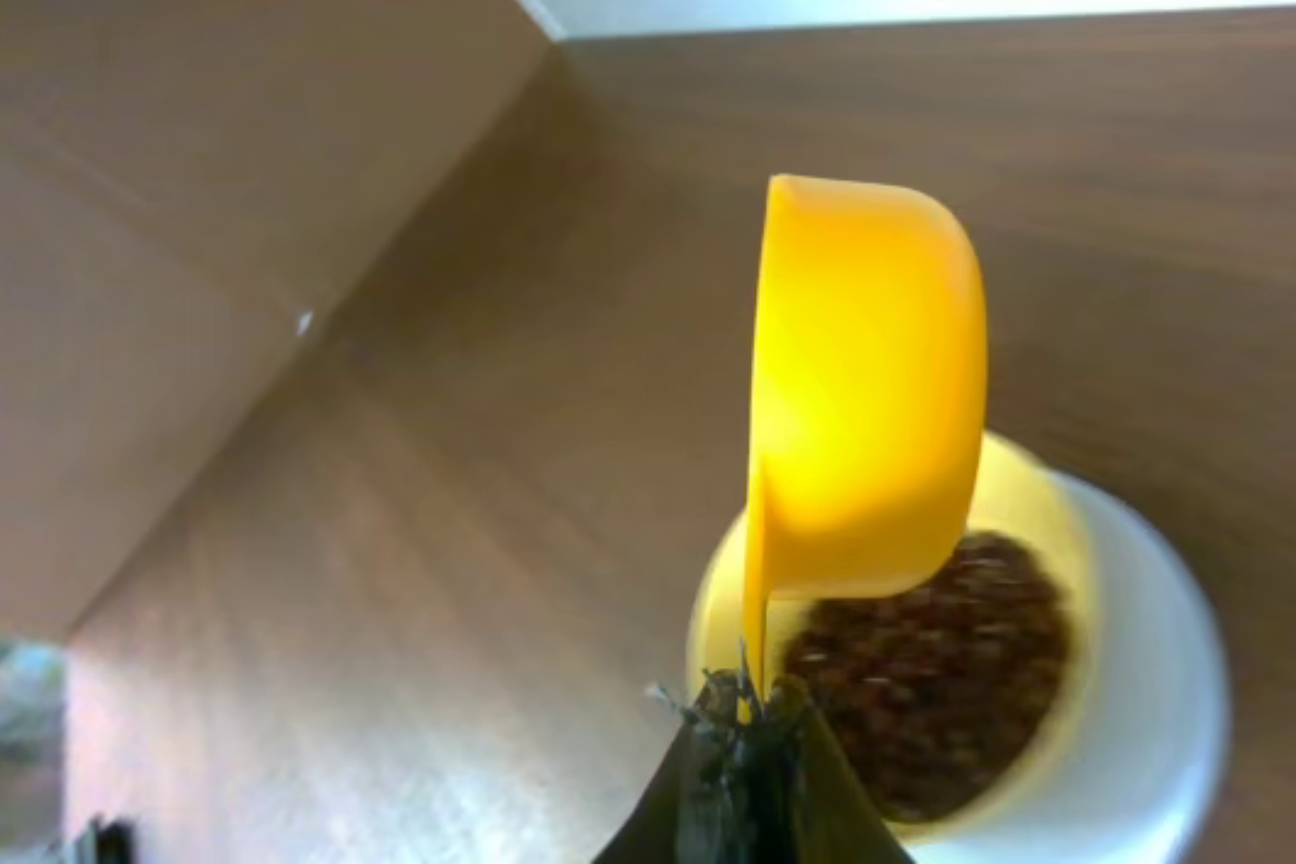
Sliding the yellow scoop @ (867, 347) over to the pale yellow bowl @ (1021, 508) would move it in the image in this vertical direction: down.
the depth move for the pale yellow bowl @ (1021, 508) to reach the yellow scoop @ (867, 347), relative to the camera, is closer
Answer: to be horizontally centred in the photo, the pale yellow bowl @ (1021, 508) moves left.
